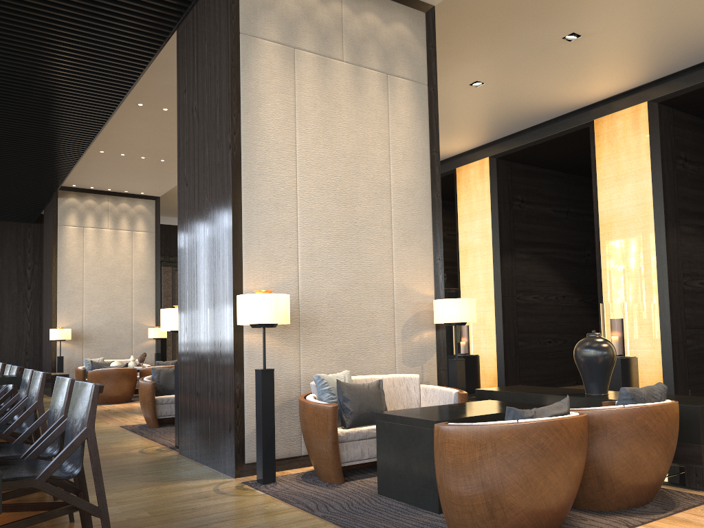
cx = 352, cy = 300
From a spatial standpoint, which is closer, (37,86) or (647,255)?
(37,86)

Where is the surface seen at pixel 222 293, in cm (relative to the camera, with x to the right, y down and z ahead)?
(-100, -5, 468)

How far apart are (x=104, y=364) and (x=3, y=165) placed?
404 cm

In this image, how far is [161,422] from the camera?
24.7 ft

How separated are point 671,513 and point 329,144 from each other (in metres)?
3.61

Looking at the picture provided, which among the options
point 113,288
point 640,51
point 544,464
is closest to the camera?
point 544,464

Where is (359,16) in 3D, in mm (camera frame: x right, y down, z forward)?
(64, -2505, 5383)

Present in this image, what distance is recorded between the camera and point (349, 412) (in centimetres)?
439

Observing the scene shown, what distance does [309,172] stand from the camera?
4988 millimetres

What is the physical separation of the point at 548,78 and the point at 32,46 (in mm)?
6144

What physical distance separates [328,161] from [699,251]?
6.33m

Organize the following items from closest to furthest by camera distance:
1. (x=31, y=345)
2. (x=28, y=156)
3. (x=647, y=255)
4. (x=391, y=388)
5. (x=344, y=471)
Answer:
(x=344, y=471), (x=391, y=388), (x=647, y=255), (x=28, y=156), (x=31, y=345)

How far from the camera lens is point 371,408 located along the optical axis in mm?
4501

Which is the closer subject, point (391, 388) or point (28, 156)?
point (391, 388)

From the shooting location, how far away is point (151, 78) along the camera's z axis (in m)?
7.32

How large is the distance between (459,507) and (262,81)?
11.5 feet

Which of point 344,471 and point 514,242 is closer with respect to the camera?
point 344,471

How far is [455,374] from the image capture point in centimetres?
530

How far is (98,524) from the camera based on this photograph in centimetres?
338

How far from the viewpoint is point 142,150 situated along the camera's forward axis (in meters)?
10.0

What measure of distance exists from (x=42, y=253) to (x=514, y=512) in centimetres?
1450

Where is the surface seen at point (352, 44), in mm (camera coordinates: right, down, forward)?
(3, -2235, 5320)

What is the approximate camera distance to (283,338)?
4754 mm
